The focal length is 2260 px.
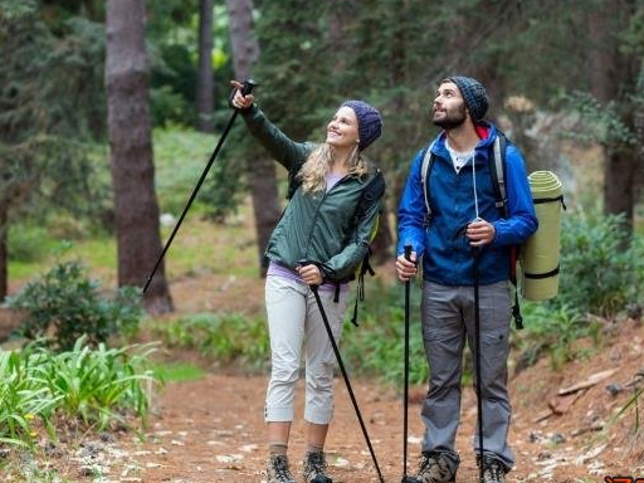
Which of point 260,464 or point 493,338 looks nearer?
point 493,338

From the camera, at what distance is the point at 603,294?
18.2m

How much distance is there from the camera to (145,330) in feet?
88.8

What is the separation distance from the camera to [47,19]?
39.4m

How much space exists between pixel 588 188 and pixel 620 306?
939 inches

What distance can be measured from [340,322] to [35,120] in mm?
22337

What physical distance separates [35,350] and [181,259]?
26.3 metres

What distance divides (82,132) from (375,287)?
349 inches

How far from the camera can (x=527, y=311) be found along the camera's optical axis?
19.6m

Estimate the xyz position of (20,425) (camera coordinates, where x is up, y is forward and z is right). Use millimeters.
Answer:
(-953, 11688, -1557)

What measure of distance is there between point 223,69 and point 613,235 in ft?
178

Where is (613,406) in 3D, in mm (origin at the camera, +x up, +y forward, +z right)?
(-1082, 14774, 1905)

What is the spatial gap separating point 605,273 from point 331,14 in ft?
31.1

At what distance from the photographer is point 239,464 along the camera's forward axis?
43.8 ft

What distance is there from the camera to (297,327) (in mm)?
11259

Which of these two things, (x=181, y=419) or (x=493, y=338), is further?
(x=181, y=419)

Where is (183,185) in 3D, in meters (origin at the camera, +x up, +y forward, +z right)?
(1.29, 52.08, -3.20)

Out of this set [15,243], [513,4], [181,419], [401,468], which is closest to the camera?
[401,468]

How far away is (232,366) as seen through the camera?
24694mm

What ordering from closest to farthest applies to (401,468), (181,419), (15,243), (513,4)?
(401,468) < (181,419) < (513,4) < (15,243)

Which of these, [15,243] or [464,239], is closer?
[464,239]

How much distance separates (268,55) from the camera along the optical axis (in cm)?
2636

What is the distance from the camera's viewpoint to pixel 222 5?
79.9m
